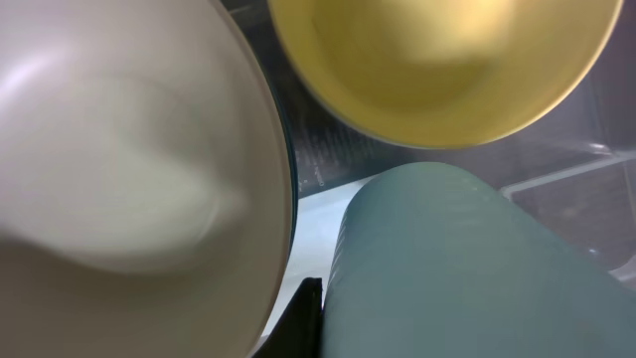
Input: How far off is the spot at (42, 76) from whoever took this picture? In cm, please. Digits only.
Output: 14.3
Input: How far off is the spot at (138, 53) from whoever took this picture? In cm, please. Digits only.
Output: 14.0
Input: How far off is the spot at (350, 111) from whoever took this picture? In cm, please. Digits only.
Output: 13.0
